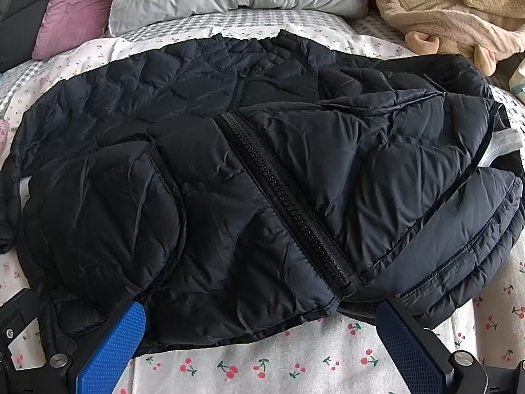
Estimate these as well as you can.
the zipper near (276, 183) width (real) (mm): 17
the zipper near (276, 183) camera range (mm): 152
